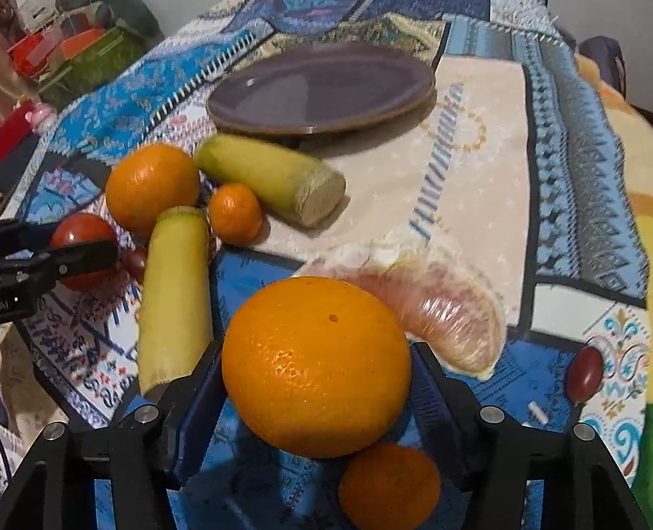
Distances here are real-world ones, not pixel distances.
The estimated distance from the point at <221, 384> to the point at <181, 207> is 12.0 centimeters.
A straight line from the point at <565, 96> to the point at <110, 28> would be 174.1 centimeters long.
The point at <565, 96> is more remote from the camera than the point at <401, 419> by 9.2 centimeters.
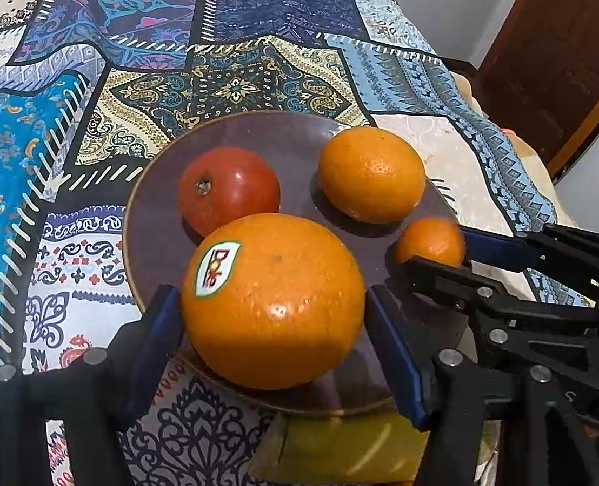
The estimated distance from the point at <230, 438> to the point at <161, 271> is 8.2 centimeters.
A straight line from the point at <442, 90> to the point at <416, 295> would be 30.0 centimeters long.
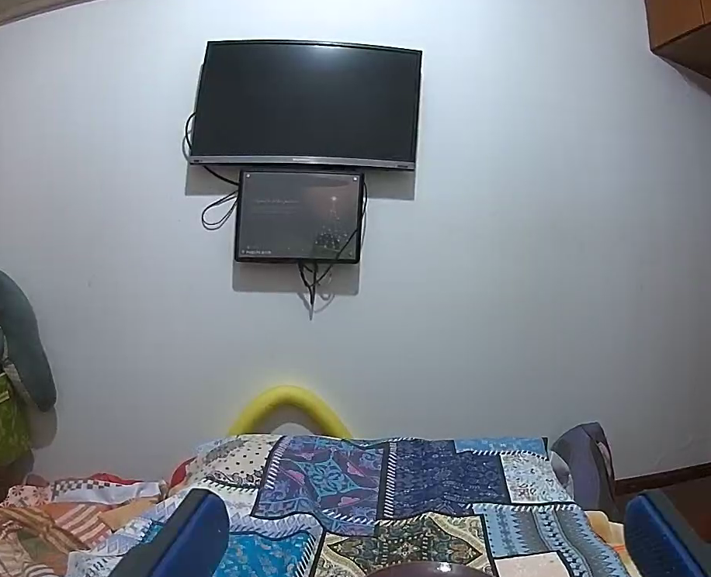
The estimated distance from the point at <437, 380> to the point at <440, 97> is 99.6 centimeters.
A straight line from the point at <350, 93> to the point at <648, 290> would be 138.1 centimeters long.
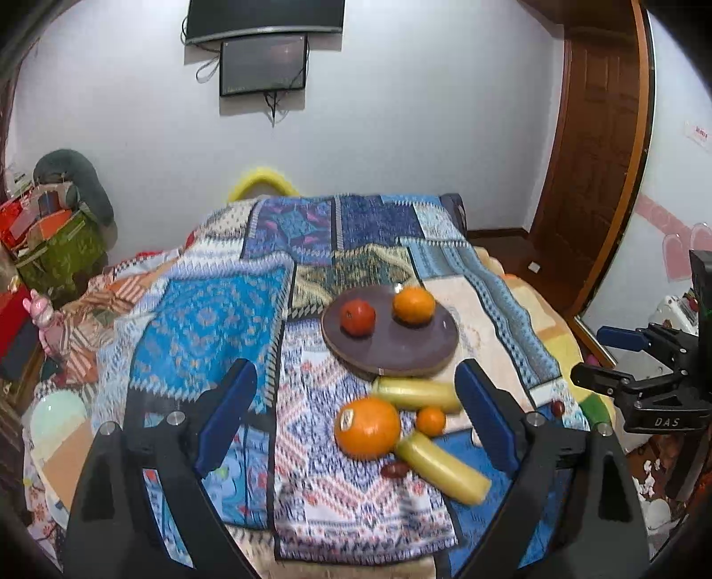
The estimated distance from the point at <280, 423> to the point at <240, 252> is 36.0 centimeters.
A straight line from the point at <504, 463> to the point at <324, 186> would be 146.8 centimeters long.
